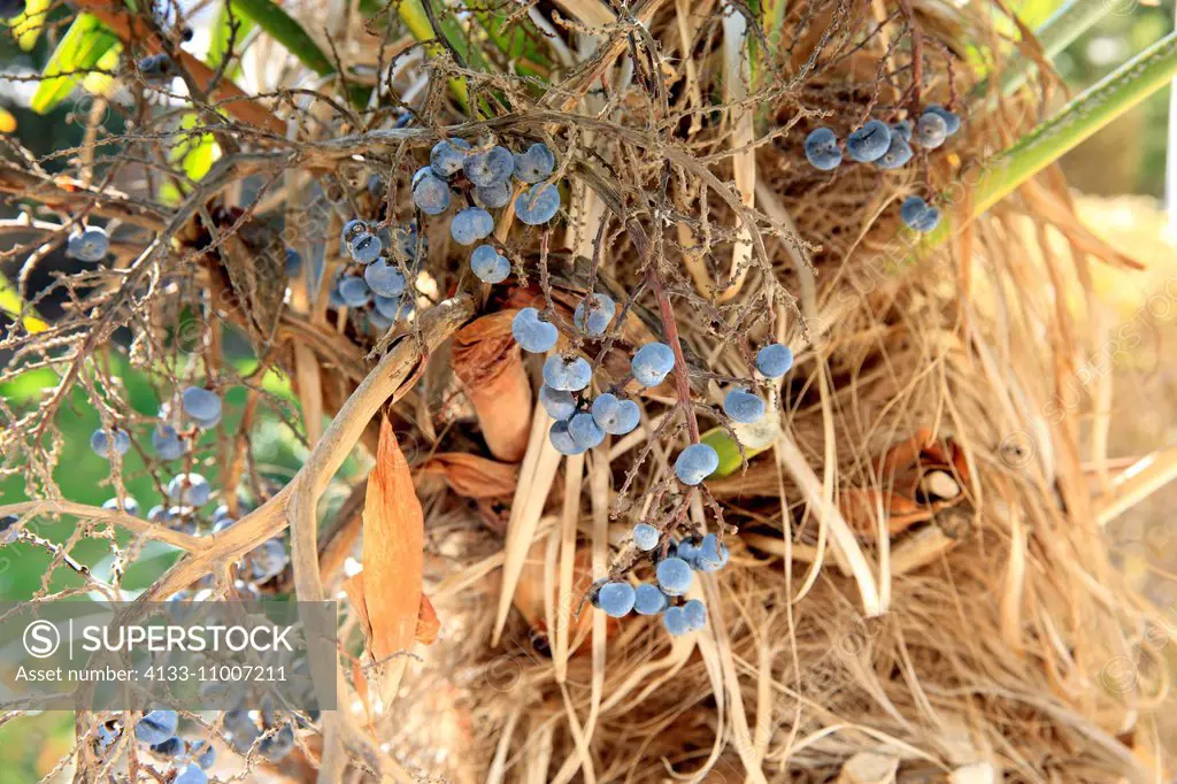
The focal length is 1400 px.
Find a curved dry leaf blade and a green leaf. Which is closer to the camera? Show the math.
Curved dry leaf blade: pixel (474, 475), depth ≈ 54.1 cm
Green leaf: pixel (71, 61), depth ≈ 60.1 cm
Depths: 54.1 < 60.1
Closer to the camera: curved dry leaf blade
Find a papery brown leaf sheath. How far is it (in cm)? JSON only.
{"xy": [392, 558], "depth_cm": 45.3}
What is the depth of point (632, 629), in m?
0.56
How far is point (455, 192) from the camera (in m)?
0.43
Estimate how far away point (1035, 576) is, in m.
0.61
